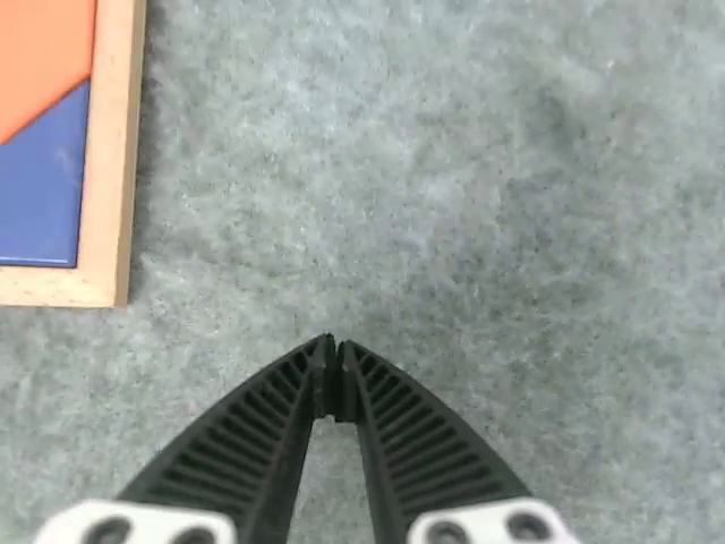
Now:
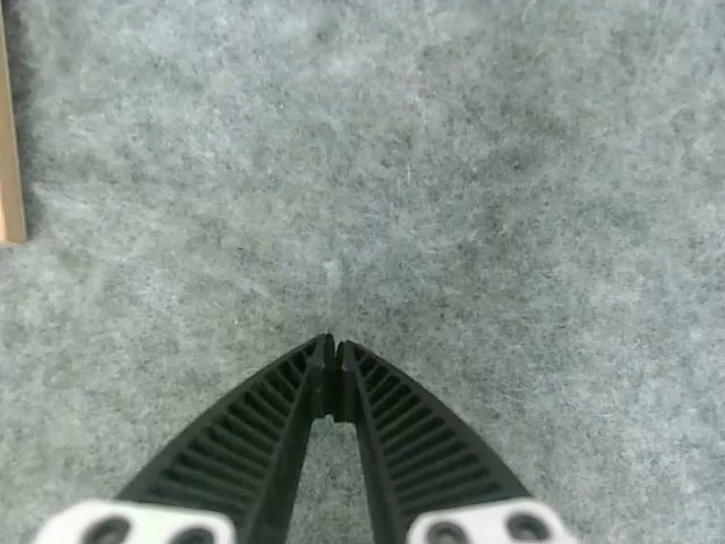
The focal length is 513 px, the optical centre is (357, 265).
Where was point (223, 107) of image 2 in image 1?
[320, 206]
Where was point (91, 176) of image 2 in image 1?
[194, 253]
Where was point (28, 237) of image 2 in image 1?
[129, 300]
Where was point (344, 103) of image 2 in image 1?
[429, 218]
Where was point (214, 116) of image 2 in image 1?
[310, 213]
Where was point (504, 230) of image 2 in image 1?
[560, 358]
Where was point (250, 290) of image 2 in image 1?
hidden
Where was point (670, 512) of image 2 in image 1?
out of view
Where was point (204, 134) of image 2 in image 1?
[298, 228]
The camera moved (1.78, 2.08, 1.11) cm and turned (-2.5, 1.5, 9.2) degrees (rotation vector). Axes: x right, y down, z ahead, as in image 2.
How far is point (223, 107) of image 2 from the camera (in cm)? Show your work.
Same point in image 1: (320, 206)
Lens distortion: small
With the camera's turn undone = (320, 206) rotated by (2.5, -1.5, -9.2) degrees = (295, 191)
Shift in y = 191 - 107 = 84 px
Pixels from centre = 191 - 265 = -74 px
Depth = (focal length * move down - pixels from centre * move ahead) / shift = (513 * 2.08 - (-74) * 1.11) / 84 = (1067.04 - (-82.14)) / 84 = 1149.18 / 84 = 13.7 cm
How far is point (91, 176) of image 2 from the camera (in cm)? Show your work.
Same point in image 1: (194, 253)
Lens distortion: small
With the camera's turn undone = (194, 253) rotated by (2.5, -1.5, -9.2) degrees = (177, 258)
Shift in x = 177 - 91 = 86 px
Pixels from centre = 177 - 357 = -180 px
Depth = (focal length * move right - pixels from centre * move ahead) / shift = (513 * 1.78 - (-180) * 1.11) / 86 = (913.14 - (-199.8)) / 86 = 1112.94 / 86 = 12.9 cm
